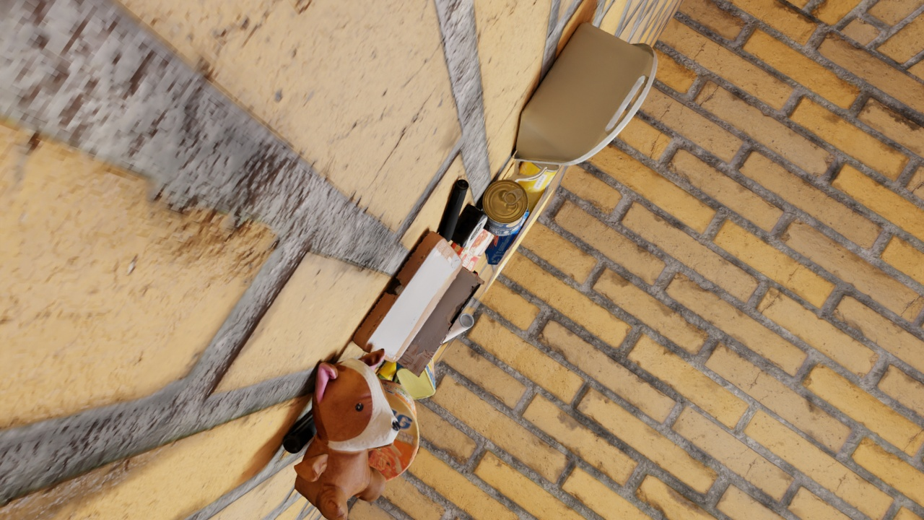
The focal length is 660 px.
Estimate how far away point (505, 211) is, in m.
1.103
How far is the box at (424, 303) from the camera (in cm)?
95.1
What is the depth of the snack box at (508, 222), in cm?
127.9
